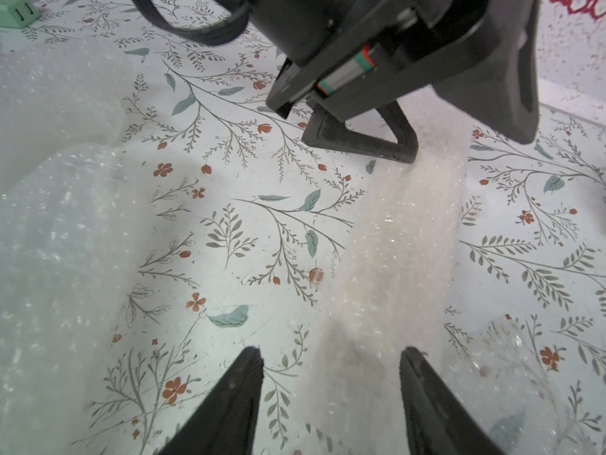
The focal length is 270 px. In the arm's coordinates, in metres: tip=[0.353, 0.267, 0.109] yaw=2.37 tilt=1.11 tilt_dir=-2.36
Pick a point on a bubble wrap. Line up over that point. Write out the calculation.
Bubble wrap: at (46, 224)
Spot straight below the gripper: (324, 391)
Error right in the picture ≈ -0.144 m
Error up in the picture ≈ 0.058 m
Picture right, in the arm's axes = (cos(yaw), sin(yaw)) = (cos(2.37), sin(2.37)) = (-0.717, 0.697)
Picture up, in the arm's axes = (-sin(yaw), cos(yaw)) = (-0.697, -0.717)
Move = error right · picture right + error up · picture up = -0.144 · (-0.717, 0.697) + 0.058 · (-0.697, -0.717) = (0.063, -0.142) m
Goal = tip + move = (0.353, 0.267) + (0.063, -0.142) = (0.416, 0.125) m
Length of the move = √(0.063² + (-0.142)²) = 0.155 m
Lined up before moving (within 0.02 m)? 0.155 ≥ 0.02, so no
